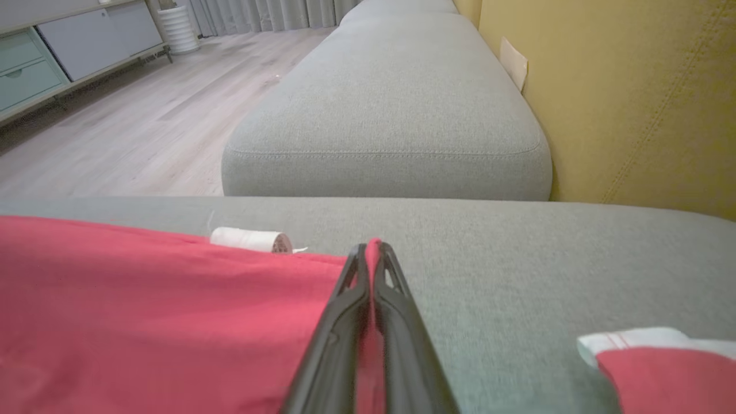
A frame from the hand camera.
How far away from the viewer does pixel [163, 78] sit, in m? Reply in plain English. The camera is separated from pixel [163, 78] by 2.096 metres.
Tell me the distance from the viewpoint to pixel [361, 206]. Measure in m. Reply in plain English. The distance from the camera to pixel [361, 206] comes out to 0.291 metres.
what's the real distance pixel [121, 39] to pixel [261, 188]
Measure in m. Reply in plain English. The Euclidean distance from pixel [121, 39] to pixel [261, 188] measures 2.549 metres.
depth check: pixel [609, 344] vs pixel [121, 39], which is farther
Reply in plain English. Comparing how far pixel [609, 344] and pixel [121, 39] are from the camera, the farther is pixel [121, 39].
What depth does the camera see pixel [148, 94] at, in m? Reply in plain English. In this image, the depth of pixel [148, 94] is roughly 1.831 metres.
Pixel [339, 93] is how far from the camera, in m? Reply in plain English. The distance between the lens and pixel [339, 93] is 0.521 metres.
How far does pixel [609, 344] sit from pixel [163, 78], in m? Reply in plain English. The vector from pixel [163, 78] to pixel [609, 344] has a length of 2.852 metres.
